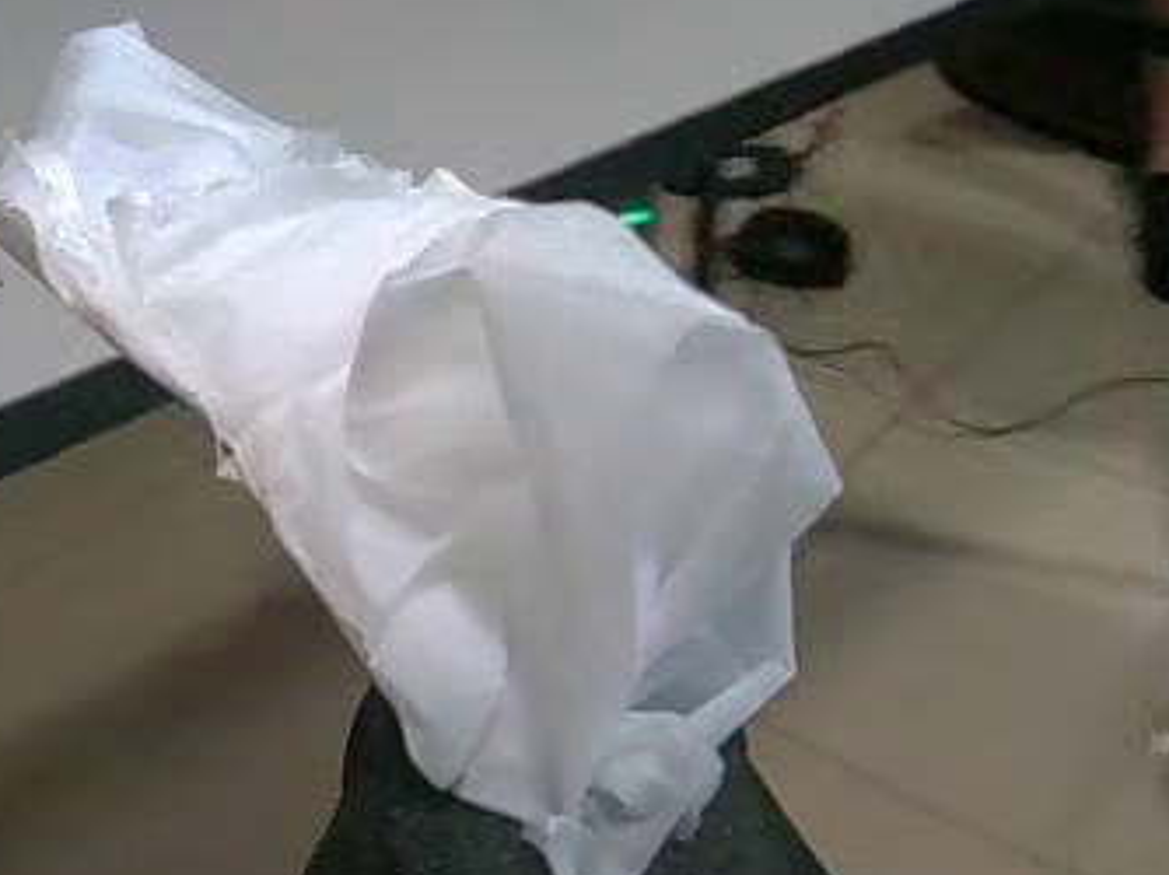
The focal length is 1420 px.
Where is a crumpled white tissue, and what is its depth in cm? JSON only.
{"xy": [428, 414], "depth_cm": 7.7}
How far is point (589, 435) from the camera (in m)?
0.073
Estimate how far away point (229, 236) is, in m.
0.098
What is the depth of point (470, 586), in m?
0.075
